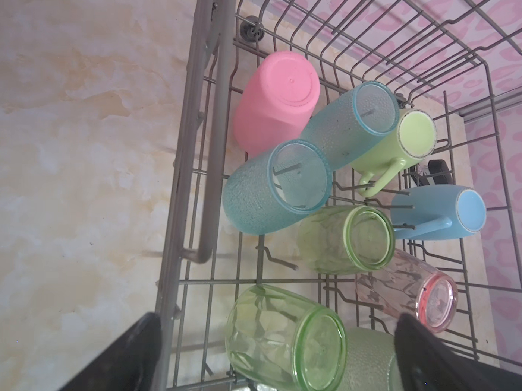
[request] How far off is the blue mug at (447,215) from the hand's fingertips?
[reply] 324 millimetres
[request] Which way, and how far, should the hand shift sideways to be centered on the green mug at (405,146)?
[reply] 160 millimetres right
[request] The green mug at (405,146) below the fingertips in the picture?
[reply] no
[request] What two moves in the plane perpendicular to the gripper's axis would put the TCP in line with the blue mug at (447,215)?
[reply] 229 millimetres right / 92 millimetres down
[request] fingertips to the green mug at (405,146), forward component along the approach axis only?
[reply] 223 millimetres
